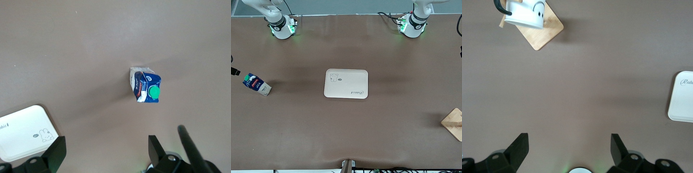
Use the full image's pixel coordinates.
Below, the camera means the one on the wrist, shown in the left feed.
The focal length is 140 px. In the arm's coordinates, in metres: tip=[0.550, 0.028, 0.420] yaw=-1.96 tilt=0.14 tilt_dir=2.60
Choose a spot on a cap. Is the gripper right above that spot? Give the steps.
Cap: pixel (154, 92)
Where the gripper would land: (114, 74)
Offset right in the image ≈ 0.114 m
Offset up in the image ≈ -0.014 m
Image right, in the arm's axes = (cos(yaw), sin(yaw)) = (cos(-1.96), sin(-1.96)) = (-0.379, -0.925)
Image up, in the arm's axes = (-sin(yaw), cos(yaw)) = (0.925, -0.379)
Move = offset right × image right + offset up × image up = 0.114 × (-0.379, -0.925) + (-0.014) × (0.925, -0.379) = (-0.056, -0.100) m
Goal = tip + move = (0.550, 0.028) + (-0.056, -0.100) = (0.494, -0.072) m
Distance to move = √((-0.056)² + (-0.100)²) = 0.115 m
Lined up (within 0.02 m)? 0.115 ≥ 0.02, so no
